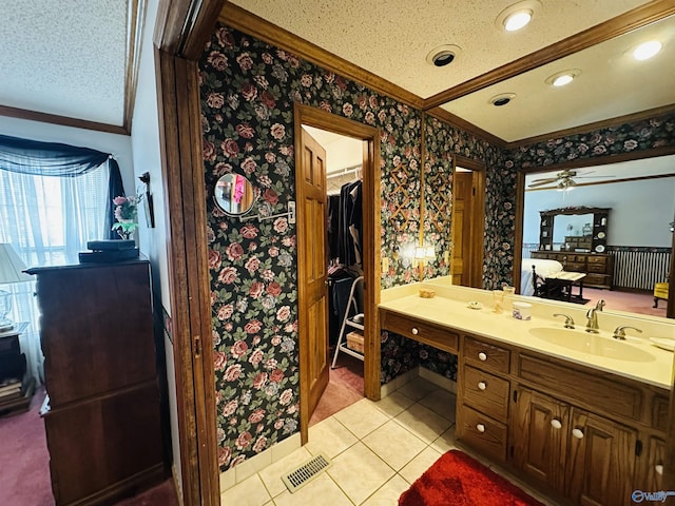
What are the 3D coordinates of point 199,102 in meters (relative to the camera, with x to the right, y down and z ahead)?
(-0.63, -0.69, 1.22)

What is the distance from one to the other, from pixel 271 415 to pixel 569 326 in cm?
189

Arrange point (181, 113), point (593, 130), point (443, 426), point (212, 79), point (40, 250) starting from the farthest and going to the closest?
1. point (40, 250)
2. point (443, 426)
3. point (593, 130)
4. point (212, 79)
5. point (181, 113)

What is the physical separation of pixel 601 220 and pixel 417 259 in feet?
3.93

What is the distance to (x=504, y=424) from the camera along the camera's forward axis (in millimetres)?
1523

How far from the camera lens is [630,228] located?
1.37 m

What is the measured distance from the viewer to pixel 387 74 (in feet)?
6.01

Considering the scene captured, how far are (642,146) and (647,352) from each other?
1.07 meters

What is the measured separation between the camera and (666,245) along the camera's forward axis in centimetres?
128

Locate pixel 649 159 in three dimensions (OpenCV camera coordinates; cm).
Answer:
(163, -49, 140)

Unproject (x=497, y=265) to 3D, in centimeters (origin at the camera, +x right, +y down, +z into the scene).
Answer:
(121, 9, 202)

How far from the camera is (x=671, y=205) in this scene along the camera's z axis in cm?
126

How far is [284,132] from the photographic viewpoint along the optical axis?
1.56 metres

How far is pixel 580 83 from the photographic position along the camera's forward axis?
1.54m

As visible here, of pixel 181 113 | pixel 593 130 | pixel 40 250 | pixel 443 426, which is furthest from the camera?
pixel 40 250

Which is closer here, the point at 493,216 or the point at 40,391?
the point at 493,216

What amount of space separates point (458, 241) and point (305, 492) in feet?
6.80

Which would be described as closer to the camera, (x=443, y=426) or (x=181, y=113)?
(x=181, y=113)

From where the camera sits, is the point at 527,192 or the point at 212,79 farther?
the point at 527,192

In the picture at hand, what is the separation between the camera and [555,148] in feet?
5.68

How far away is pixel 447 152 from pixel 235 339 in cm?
223

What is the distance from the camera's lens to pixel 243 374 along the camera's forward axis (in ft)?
4.92

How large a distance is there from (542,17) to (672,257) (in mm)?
1319
